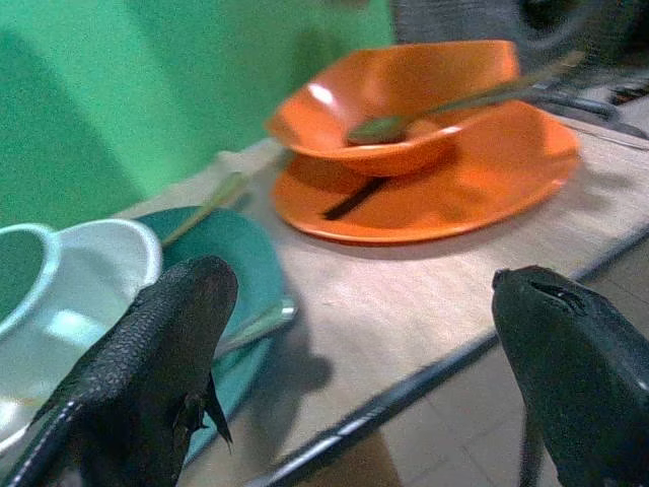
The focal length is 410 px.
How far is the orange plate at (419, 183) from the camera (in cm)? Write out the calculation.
Physical span ≈ 20.4 cm
Opposite edges: (284, 218), (577, 144)
Span in pixels = √((577 - 284)² + (218 - 144)²) = 302 px
Distance = focal length · physical span / span in pixels = 410 · 20.4 / 302 = 27.7 cm
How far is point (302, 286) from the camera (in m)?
0.264
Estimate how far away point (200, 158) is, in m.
0.425
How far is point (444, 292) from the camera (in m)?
0.231
